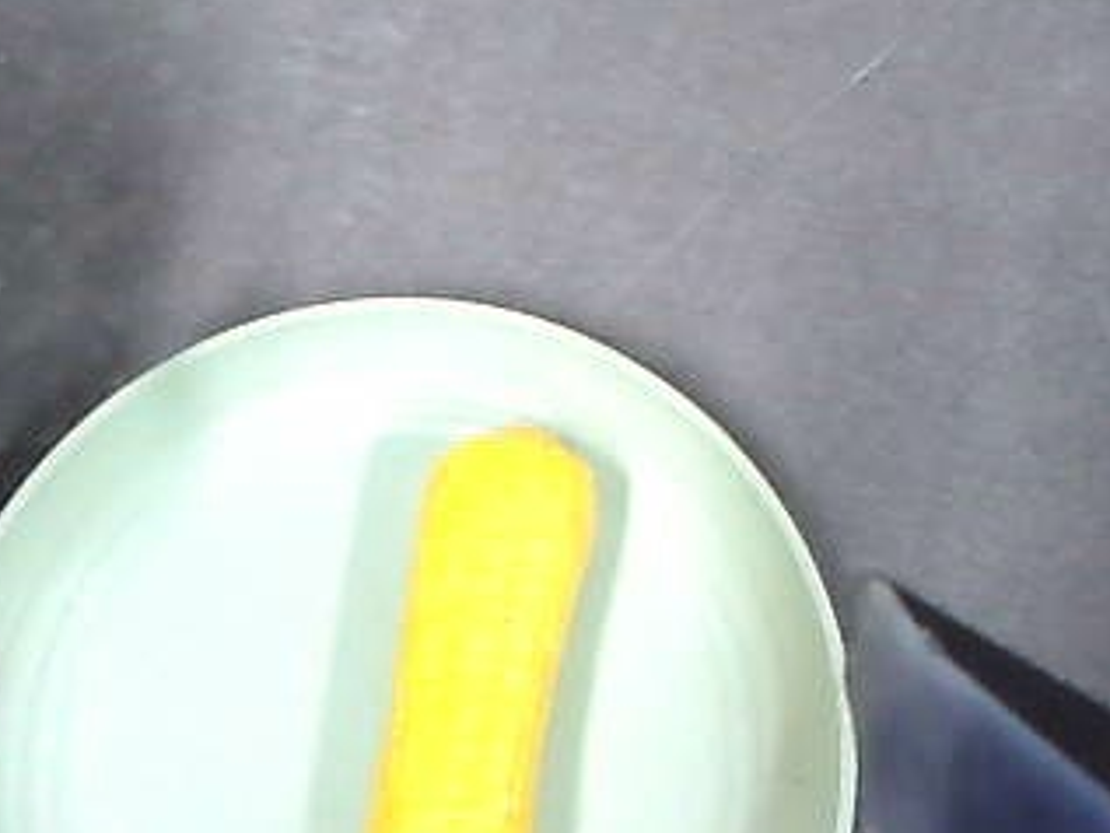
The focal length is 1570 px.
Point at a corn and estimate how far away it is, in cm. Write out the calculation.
Location: (505, 533)
Opposite edges: (390, 723), (541, 751)
Apparent span = √((541 − 390)² + (751 − 723)²) = 154 px
Physical span ≈ 3.1 cm
Depth = focal length × physical span / apparent span = 1570 × 3.1 / 154 = 31.6 cm
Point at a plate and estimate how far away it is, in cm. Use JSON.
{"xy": [194, 575], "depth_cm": 37.7}
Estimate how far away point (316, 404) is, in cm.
38.8
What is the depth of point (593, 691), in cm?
35.7
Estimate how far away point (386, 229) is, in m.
0.42
